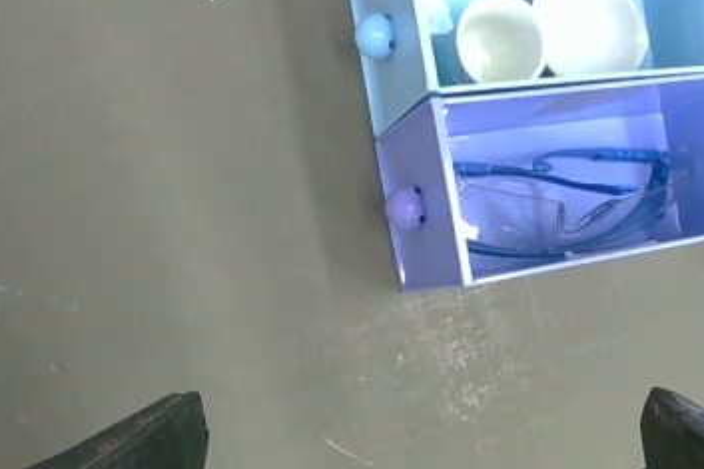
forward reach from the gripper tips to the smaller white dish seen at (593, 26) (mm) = 278
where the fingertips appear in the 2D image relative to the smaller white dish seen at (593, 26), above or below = below
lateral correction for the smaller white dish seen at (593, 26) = right
